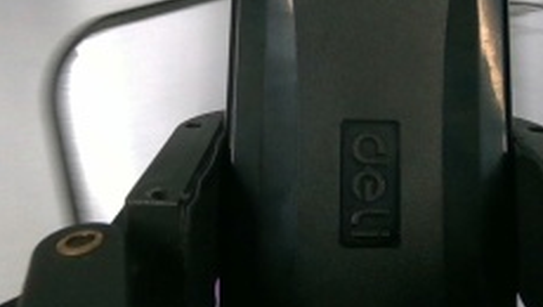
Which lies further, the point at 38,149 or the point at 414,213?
the point at 38,149

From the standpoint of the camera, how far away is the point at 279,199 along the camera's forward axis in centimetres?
7.9

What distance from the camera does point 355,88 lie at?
0.079 m

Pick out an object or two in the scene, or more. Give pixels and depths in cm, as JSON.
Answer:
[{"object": "box", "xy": [369, 41], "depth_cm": 7.9}]

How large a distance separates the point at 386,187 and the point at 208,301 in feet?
0.102

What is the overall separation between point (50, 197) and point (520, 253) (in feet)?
0.325

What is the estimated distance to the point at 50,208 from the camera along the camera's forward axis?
0.399ft

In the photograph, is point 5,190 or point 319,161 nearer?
point 319,161

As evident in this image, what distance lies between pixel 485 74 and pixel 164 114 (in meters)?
0.071

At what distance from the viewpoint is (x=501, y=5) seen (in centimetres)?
7.7

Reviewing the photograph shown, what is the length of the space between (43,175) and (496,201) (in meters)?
0.098

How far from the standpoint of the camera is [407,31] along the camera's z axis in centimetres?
7.8

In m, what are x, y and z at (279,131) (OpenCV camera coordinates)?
(0.001, -0.004, 0.079)

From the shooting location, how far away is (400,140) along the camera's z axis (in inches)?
3.06

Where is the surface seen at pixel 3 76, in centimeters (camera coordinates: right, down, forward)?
(-6.3, -1.9, 12.5)

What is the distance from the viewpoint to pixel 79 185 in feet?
0.390

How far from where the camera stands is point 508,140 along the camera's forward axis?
0.077 metres
